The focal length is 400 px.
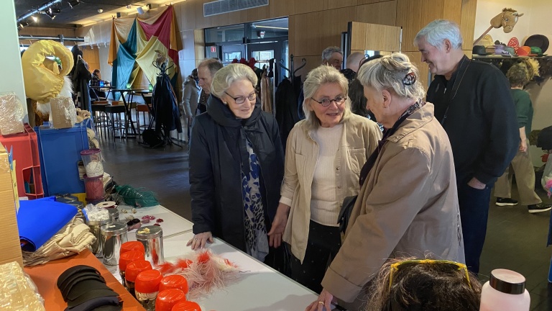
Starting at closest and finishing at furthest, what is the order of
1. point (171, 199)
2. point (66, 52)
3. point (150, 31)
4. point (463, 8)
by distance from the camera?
1. point (66, 52)
2. point (463, 8)
3. point (171, 199)
4. point (150, 31)

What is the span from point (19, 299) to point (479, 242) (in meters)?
2.32

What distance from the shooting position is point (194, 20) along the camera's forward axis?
8211 mm

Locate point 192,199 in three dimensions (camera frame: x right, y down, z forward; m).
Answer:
(-0.39, 0.21, 1.88)

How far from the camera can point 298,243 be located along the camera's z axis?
1.81m

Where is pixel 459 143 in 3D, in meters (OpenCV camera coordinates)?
(1.07, -0.07, 2.30)

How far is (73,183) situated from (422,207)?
179 centimetres

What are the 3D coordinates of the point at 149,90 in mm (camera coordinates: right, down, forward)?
(-3083, -1581, 9648)

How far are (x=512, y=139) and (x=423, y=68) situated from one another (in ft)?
7.97

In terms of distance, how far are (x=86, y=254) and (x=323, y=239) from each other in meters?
0.96

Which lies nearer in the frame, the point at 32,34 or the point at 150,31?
the point at 150,31

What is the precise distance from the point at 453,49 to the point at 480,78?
0.75 feet

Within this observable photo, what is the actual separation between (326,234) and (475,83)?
124 centimetres

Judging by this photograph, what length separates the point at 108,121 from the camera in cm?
958

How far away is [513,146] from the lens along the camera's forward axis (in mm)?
2166

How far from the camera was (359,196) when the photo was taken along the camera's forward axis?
135cm

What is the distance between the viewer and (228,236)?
191 cm

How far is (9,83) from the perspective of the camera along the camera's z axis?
6.79ft

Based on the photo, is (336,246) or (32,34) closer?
(336,246)

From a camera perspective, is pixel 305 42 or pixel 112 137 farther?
pixel 112 137

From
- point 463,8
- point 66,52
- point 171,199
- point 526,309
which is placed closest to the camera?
point 526,309

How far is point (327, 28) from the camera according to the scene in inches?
215

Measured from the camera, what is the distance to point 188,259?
4.95 feet
